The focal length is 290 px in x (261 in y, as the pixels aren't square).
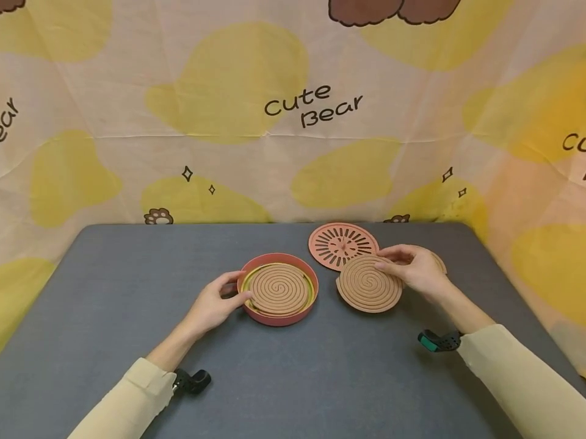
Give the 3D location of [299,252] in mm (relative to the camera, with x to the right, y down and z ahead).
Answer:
(15, 86, 693)

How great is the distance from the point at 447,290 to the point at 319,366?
0.840 feet

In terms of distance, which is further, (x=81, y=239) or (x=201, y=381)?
(x=81, y=239)

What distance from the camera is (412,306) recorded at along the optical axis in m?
0.60

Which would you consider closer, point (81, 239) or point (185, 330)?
point (185, 330)

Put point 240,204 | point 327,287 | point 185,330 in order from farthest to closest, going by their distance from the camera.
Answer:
point 240,204 > point 327,287 > point 185,330

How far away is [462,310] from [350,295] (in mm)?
183

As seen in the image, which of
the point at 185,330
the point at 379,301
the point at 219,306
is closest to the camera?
the point at 185,330

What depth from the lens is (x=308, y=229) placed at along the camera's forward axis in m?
0.79

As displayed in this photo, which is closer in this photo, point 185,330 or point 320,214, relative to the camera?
point 185,330

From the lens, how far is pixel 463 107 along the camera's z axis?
0.62 meters

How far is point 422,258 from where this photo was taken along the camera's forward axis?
52.4 cm

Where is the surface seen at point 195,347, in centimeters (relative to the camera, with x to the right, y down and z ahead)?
(-17.7, 25.9, 51.1)

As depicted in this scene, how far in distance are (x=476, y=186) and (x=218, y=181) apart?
0.61 metres

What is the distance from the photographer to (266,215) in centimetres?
76.6

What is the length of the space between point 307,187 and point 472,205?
1.392 feet

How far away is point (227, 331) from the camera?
0.54 m

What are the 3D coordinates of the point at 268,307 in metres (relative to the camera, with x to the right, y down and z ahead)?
(-0.048, 0.190, 0.560)

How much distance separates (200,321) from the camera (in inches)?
17.89

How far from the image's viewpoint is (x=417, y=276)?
515 millimetres

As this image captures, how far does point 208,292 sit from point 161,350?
12.1cm

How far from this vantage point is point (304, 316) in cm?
56.6

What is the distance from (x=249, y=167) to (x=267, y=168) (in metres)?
0.04
